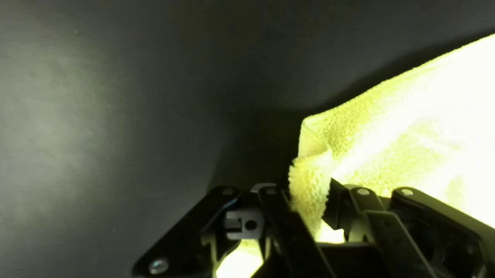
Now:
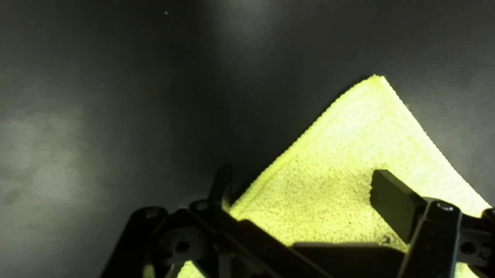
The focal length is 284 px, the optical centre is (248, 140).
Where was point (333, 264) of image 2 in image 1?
on the gripper
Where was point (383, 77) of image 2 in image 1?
out of view
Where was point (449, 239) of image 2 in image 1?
on the gripper
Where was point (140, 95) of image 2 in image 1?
[394, 29]
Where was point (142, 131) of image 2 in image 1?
[389, 60]
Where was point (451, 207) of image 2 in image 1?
on the gripper
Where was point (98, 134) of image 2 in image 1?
[352, 61]
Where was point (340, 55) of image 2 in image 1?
out of view
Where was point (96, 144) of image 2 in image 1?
[348, 70]
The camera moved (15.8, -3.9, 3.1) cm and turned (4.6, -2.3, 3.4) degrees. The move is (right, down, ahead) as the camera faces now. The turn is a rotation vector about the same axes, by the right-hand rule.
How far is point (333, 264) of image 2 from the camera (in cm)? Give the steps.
Same point in image 1: it moves with the camera, so can't triangulate
Depth by eye ≈ 8.7 cm
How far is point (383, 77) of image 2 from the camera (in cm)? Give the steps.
Same point in image 1: out of view, so can't triangulate
Depth by eye ≈ 15.4 cm
